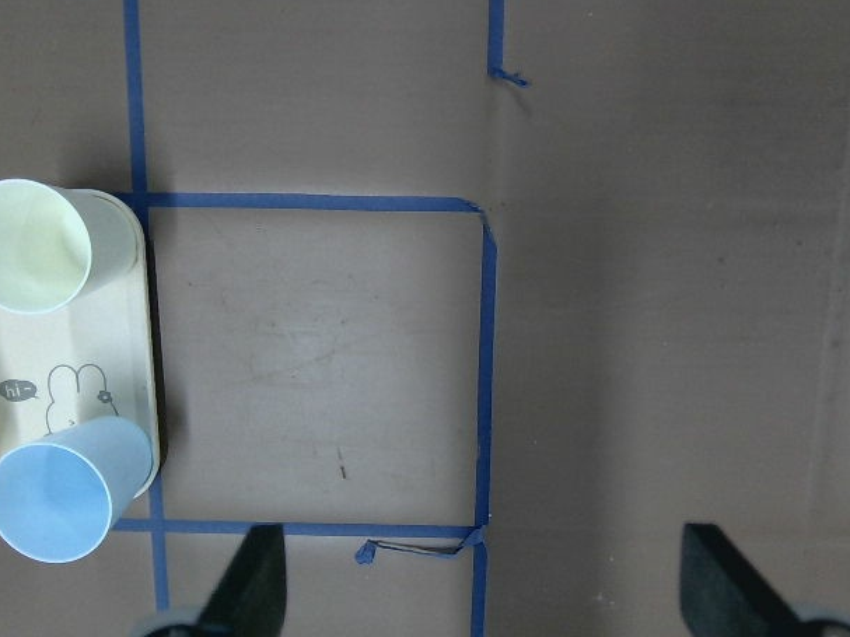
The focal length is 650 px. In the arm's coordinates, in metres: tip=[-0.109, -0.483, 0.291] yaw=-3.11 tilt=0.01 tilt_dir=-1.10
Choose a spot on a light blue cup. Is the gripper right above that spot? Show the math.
Light blue cup: at (60, 489)
Spot straight below the gripper: (461, 340)
Gap right in the picture ~ -0.275 m
Gap up in the picture ~ -0.093 m
Picture right, in the arm's axes = (cos(yaw), sin(yaw)) = (cos(-3.11), sin(-3.11)) = (-1.000, -0.032)
Picture up, in the arm's axes = (-sin(yaw), cos(yaw)) = (0.032, -1.000)
Move = gap right * picture right + gap up * picture up = -0.275 * (-1.000, -0.032) + (-0.093) * (0.032, -1.000) = (0.272, 0.102) m
New position = tip + move = (-0.109, -0.483) + (0.272, 0.102) = (0.163, -0.381) m
Distance to move = sqrt(0.272**2 + 0.102**2) = 0.290 m
Lined up (within 0.02 m)? 0.290 >= 0.02, so no
